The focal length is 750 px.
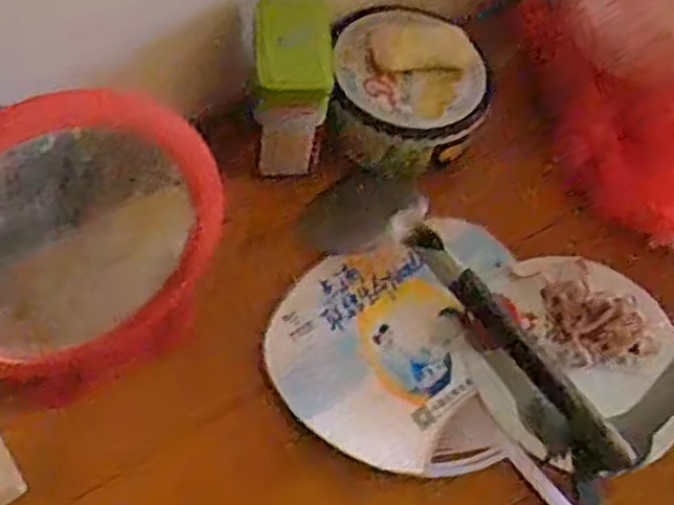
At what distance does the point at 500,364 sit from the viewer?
0.57 m

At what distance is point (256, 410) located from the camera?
531mm

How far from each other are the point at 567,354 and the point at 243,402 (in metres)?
0.26

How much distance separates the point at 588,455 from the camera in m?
0.55

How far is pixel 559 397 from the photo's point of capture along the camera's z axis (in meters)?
0.56

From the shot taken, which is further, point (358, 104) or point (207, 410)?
point (358, 104)

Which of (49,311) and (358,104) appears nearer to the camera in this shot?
(49,311)

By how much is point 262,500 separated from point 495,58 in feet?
1.77

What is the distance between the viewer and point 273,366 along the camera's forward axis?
1.809ft

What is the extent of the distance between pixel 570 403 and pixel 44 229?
0.39 meters

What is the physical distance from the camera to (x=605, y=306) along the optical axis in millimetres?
598

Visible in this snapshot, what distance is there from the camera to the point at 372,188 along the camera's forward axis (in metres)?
0.63

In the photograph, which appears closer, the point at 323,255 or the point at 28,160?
the point at 28,160

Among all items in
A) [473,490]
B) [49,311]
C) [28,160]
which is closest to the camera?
[28,160]

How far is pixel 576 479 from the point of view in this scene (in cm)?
55.1

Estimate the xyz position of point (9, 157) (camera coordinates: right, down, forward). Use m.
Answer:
(-0.179, -0.052, 0.398)

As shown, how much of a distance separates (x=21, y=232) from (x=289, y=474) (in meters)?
0.24

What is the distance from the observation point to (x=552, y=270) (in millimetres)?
615

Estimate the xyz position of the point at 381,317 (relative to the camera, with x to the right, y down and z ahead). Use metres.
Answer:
(0.035, 0.051, 0.592)

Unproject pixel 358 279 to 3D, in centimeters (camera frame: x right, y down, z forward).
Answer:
(1.7, 2.2, 60.7)

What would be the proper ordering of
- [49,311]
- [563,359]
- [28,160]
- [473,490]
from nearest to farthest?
1. [28,160]
2. [49,311]
3. [473,490]
4. [563,359]

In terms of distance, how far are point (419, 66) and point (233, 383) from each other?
0.31m

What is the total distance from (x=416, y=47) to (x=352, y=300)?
0.23 m
